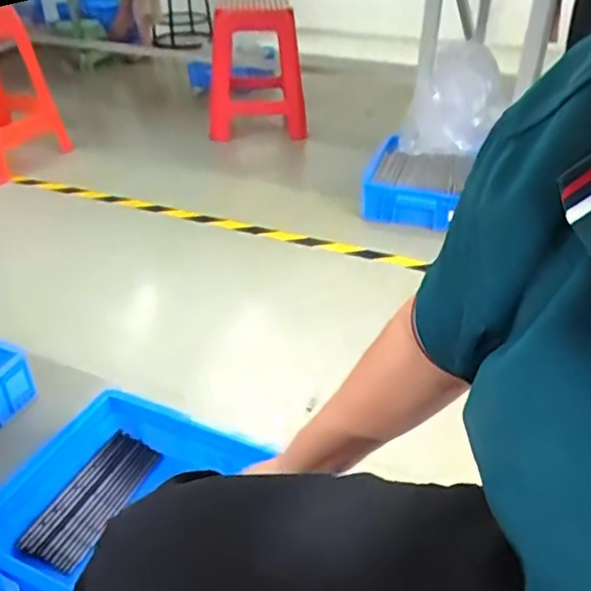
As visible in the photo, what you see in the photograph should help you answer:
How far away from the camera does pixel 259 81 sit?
216.9 cm

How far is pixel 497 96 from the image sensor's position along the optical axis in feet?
5.33

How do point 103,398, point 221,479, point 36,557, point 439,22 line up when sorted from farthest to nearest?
point 439,22, point 103,398, point 36,557, point 221,479

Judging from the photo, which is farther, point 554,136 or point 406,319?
point 406,319

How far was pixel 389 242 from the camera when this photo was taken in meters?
1.56

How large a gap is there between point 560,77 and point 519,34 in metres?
2.29

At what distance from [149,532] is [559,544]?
0.24m

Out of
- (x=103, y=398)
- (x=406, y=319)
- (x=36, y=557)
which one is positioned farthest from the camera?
(x=103, y=398)

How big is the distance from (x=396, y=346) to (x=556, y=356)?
0.923 ft

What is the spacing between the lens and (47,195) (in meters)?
2.17

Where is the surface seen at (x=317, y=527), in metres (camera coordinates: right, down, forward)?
(0.015, 0.154, 0.391)

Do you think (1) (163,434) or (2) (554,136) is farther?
(1) (163,434)

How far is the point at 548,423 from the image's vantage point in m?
0.24

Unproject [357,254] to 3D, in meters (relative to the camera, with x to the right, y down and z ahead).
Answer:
(0.165, -0.108, 1.570)

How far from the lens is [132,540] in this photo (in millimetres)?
357

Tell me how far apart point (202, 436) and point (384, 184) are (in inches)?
34.73

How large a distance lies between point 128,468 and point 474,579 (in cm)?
73.3

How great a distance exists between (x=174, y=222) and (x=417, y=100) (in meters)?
0.95

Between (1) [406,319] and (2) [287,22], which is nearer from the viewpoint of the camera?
(1) [406,319]

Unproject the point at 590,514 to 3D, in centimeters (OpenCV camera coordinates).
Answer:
(11.2, 8.3, 22.2)

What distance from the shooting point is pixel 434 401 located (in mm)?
516

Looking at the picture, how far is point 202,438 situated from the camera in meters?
0.96

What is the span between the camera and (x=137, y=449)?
1000 millimetres
